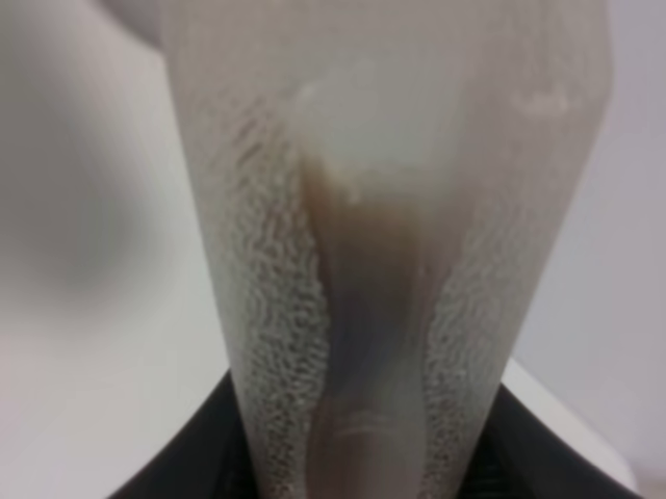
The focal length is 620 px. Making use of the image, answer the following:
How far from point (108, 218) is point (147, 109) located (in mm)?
54

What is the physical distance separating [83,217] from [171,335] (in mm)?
57

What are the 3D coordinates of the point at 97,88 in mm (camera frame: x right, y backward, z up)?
(-98, -264, 69)

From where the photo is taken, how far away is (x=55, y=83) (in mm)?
255

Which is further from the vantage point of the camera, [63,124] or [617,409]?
[617,409]

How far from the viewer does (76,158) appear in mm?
251

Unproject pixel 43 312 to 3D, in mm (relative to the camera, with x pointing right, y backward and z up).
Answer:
(-103, -226, -21)

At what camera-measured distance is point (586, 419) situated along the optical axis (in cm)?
38.3

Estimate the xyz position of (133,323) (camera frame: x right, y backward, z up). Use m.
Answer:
(-0.076, -0.243, -0.027)

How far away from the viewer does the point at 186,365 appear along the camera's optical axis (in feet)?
0.82

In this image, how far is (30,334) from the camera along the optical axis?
0.726 feet

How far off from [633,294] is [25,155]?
272 millimetres

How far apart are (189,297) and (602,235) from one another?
182 mm

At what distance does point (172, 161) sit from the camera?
273 millimetres

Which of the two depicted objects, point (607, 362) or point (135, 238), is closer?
point (135, 238)

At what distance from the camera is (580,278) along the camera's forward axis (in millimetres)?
306

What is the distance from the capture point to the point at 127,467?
0.744 ft

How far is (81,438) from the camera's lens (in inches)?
8.70

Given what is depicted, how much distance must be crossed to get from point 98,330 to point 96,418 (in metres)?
0.03

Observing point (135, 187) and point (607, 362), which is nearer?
point (135, 187)

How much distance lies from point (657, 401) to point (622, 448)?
5.3 cm
